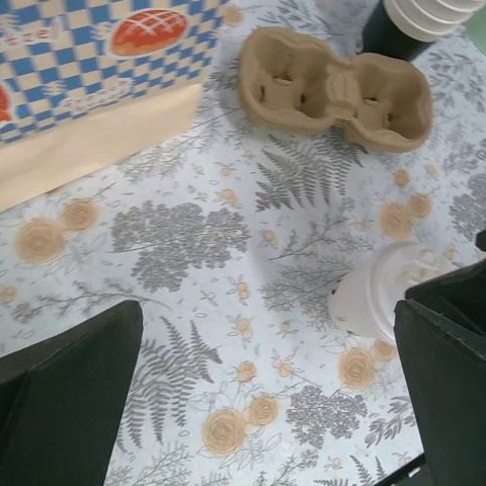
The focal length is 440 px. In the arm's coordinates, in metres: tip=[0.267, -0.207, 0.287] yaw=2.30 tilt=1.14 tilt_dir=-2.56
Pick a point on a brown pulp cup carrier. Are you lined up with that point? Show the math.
Brown pulp cup carrier: pixel (336, 85)
Going straight down, the gripper lands at: (183, 334)
Offset right in the image ~ 0.134 m
Offset up in the image ~ 0.249 m
Image right, in the arm's axes = (cos(yaw), sin(yaw)) = (cos(2.30), sin(2.30)) = (-0.666, 0.746)
Image up, in the arm's axes = (-sin(yaw), cos(yaw)) = (-0.746, -0.666)
Move = offset right * image right + offset up * image up = 0.134 * (-0.666, 0.746) + 0.249 * (-0.746, -0.666) = (-0.275, -0.066) m
New position = tip + move = (0.267, -0.207) + (-0.275, -0.066) = (-0.008, -0.273) m
Distance to move = sqrt((-0.275)**2 + (-0.066)**2) = 0.283 m
Lined up (within 0.02 m)? 0.283 >= 0.02, so no
